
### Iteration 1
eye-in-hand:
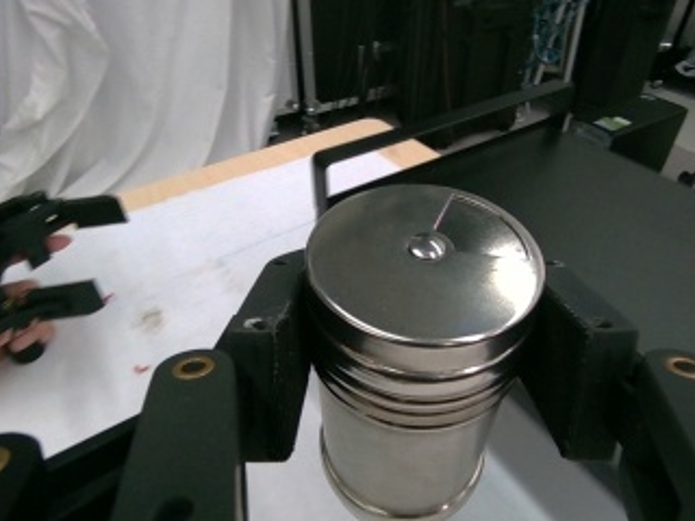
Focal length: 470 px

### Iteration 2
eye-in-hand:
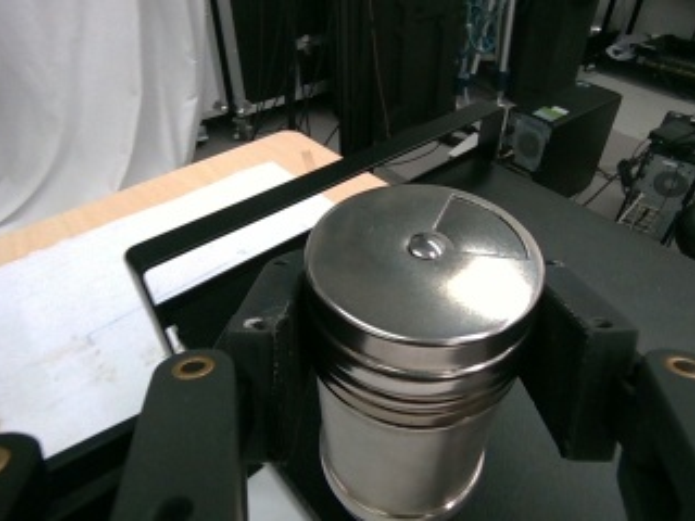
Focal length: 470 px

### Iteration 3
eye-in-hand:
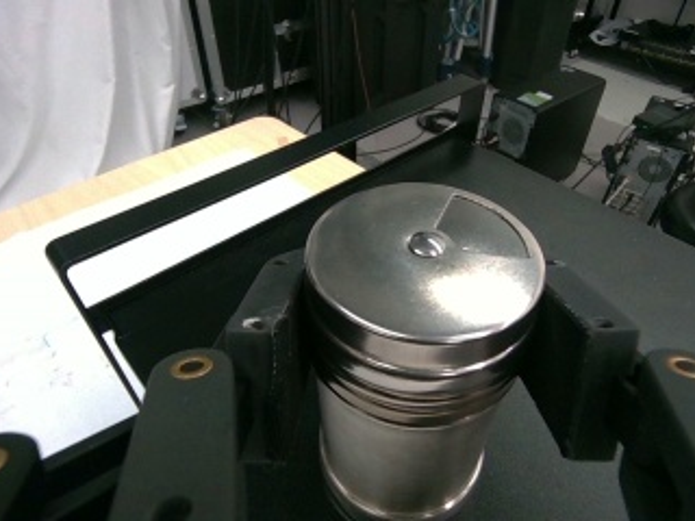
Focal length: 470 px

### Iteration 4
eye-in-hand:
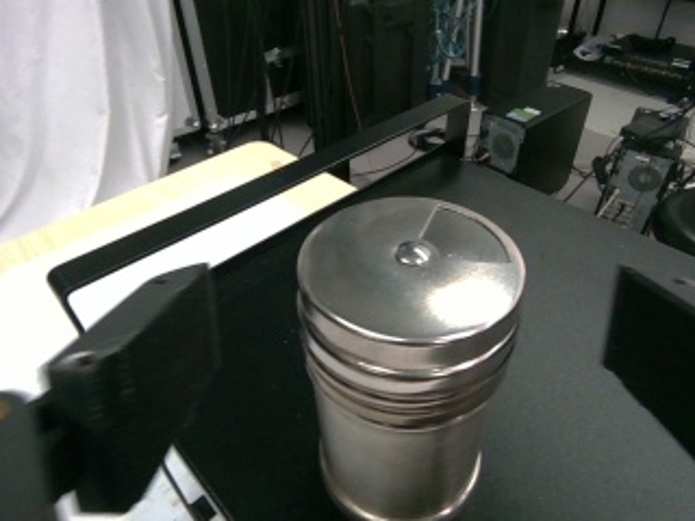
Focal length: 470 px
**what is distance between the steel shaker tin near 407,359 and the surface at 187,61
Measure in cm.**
196 centimetres or so.

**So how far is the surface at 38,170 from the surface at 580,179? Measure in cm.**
Straight line: 188 centimetres.

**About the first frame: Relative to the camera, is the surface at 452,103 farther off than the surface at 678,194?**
Yes

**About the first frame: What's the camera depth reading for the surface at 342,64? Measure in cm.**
Roughly 203 centimetres.

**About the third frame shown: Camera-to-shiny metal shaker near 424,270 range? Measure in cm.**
About 7 centimetres from the camera.

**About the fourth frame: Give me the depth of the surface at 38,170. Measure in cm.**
About 150 centimetres.

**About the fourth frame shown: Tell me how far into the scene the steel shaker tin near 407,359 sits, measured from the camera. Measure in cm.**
Approximately 7 centimetres.

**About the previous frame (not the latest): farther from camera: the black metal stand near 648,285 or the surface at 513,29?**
The surface at 513,29, it's more distant.

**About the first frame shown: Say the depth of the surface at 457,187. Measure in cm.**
Depth: 29 centimetres.

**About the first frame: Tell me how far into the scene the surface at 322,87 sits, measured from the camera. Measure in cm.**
The surface at 322,87 sits about 205 centimetres away.

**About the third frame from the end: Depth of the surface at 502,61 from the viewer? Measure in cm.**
Depth: 211 centimetres.

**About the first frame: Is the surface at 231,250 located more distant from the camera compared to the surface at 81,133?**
No

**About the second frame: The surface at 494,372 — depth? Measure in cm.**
The surface at 494,372 sits about 7 centimetres away.

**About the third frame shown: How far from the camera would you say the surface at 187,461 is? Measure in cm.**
I'd estimate 5 centimetres.

